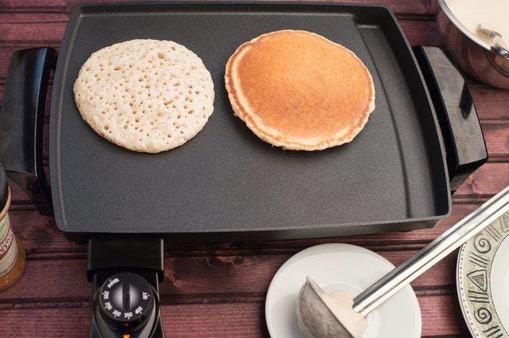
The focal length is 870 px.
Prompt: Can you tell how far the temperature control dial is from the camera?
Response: 0.66 m.

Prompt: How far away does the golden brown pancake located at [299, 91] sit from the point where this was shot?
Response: 0.80 m.

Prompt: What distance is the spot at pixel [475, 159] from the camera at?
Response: 0.78 m.

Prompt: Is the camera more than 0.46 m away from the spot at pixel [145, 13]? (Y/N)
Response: Y.

